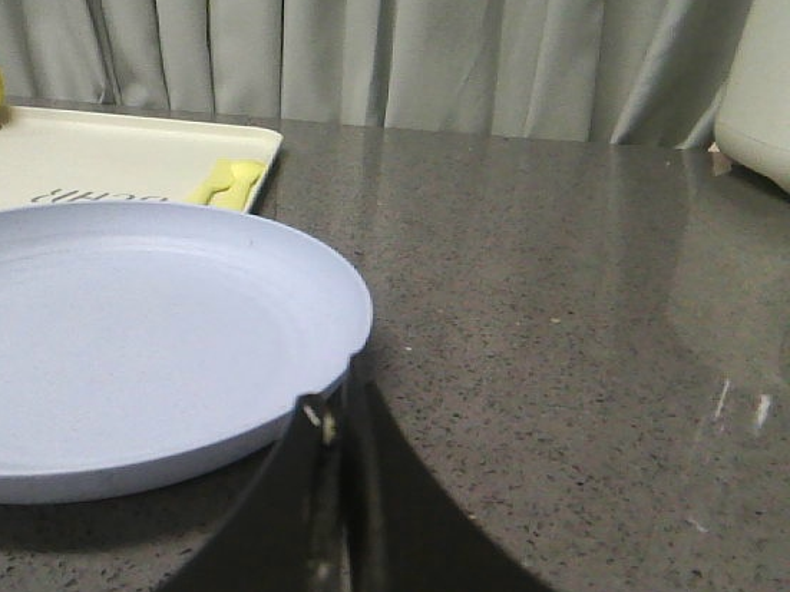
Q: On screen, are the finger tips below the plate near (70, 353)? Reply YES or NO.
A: YES.
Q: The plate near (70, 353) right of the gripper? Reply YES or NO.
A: NO.
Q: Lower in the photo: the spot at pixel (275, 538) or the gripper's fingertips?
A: In the photo, the spot at pixel (275, 538) appears lower than the gripper's fingertips.
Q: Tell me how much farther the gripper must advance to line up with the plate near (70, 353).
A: I'd say 170 millimeters.
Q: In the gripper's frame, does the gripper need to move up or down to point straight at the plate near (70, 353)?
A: You'd move down.
